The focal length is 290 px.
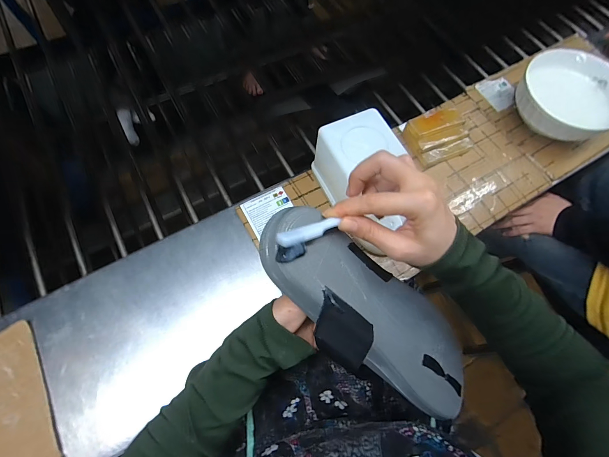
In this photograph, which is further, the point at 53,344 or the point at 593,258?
the point at 593,258

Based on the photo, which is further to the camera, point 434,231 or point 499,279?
point 499,279

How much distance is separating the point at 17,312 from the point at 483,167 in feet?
2.49

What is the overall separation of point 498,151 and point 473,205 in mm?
130

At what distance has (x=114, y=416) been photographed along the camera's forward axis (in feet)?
1.22

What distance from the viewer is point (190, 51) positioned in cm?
112.1

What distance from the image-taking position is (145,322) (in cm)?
41.1

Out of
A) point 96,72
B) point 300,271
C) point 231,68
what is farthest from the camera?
point 231,68

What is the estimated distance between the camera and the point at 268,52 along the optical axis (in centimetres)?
115.5

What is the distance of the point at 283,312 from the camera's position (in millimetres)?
258

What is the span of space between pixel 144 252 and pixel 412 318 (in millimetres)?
386

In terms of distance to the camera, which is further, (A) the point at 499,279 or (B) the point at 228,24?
(B) the point at 228,24

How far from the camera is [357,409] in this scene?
1.207 feet

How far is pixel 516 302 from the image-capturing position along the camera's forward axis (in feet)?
0.89

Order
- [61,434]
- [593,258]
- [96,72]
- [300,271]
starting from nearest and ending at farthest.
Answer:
[300,271]
[61,434]
[593,258]
[96,72]

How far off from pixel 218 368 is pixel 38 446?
28.4cm

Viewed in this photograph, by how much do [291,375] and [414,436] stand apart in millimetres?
213

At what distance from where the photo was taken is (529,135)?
21.97 inches

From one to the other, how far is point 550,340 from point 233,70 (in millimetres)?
1316

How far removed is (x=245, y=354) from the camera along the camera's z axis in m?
0.27

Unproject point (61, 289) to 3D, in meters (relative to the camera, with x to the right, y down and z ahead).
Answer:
(-0.348, 0.087, 0.423)

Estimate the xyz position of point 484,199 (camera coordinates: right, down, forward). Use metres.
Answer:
(0.304, -0.050, 0.498)

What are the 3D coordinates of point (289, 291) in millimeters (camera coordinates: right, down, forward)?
(-12, 51, 236)
